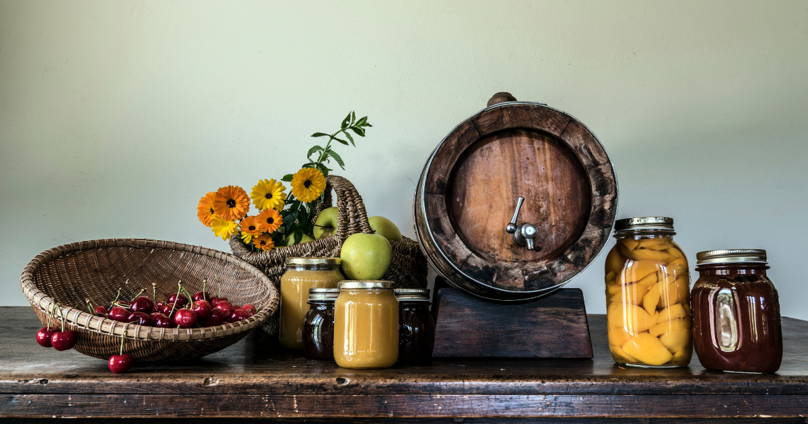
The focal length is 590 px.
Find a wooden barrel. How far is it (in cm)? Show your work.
Location: (494, 191)
Endpoints: (440, 272), (590, 132)
Size in the image = sqrt((590 - 440)**2 + (272 - 132)**2) = 205 px
Real size ~ 24.4 cm
Distance = focal length * real size / size in the image = 590 * 24.4 / 205 = 70.2 cm
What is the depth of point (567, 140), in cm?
71.0
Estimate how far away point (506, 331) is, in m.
0.715
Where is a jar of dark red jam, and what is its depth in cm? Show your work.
Location: (736, 311)
Endpoints: (724, 250), (746, 371)
Size in the image = sqrt((746 - 724)**2 + (371 - 250)**2) = 123 px
Real size ~ 12.6 cm
Distance = focal length * real size / size in the image = 590 * 12.6 / 123 = 60.4 cm
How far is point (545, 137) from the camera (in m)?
0.722
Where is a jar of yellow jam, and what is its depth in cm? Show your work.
Location: (299, 293)
Endpoints: (280, 343), (319, 258)
Size in the image = sqrt((319 - 280)**2 + (343 - 258)**2) = 94 px
Real size ~ 12.1 cm
Distance = focal length * real size / size in the image = 590 * 12.1 / 94 = 75.9 cm
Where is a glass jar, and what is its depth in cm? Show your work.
Location: (647, 295)
Endpoints: (642, 219), (654, 366)
Size in the image = sqrt((654 - 642)**2 + (366 - 219)**2) = 147 px
Real size ~ 16.3 cm
Distance = focal length * real size / size in the image = 590 * 16.3 / 147 = 65.4 cm
